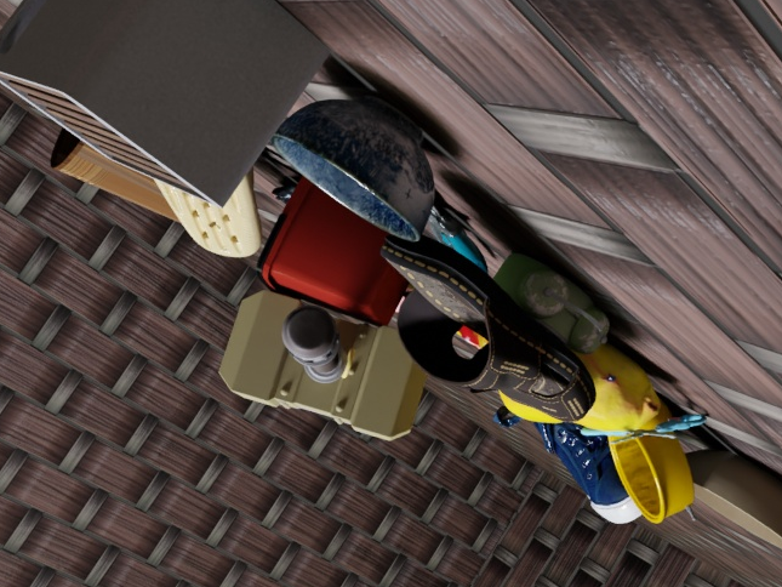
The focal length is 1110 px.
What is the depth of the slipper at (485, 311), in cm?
84.7
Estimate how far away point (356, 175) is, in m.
0.683
